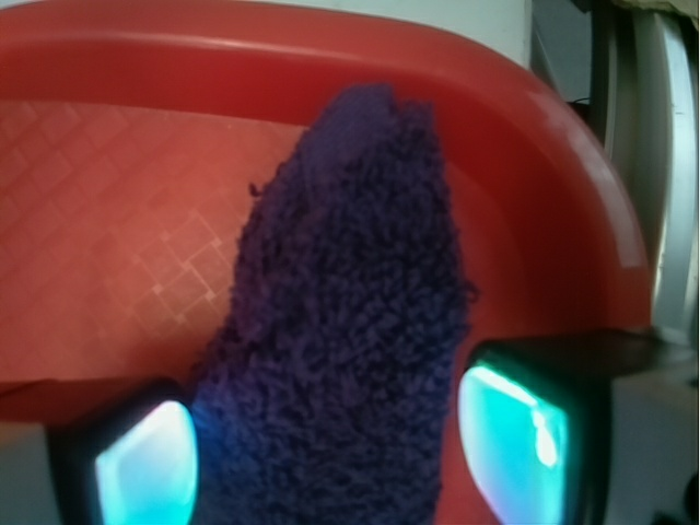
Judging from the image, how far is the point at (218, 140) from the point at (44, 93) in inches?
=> 1.6 inches
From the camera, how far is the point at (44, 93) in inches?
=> 3.0 inches
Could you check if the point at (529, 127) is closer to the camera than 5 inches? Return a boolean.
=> True
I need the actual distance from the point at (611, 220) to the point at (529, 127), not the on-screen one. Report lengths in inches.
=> 1.0 inches
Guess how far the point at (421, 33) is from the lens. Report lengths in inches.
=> 2.6 inches
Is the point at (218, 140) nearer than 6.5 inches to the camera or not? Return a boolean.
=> True
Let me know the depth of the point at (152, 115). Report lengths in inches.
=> 3.1 inches
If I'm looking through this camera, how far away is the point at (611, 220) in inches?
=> 2.7 inches
